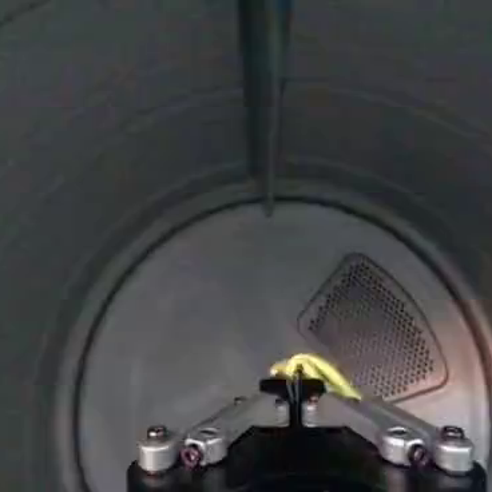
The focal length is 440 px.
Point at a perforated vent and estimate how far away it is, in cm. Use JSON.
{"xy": [372, 328], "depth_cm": 68.0}
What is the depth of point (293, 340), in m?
0.690
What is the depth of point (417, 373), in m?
0.659
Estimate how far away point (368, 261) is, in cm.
67.8
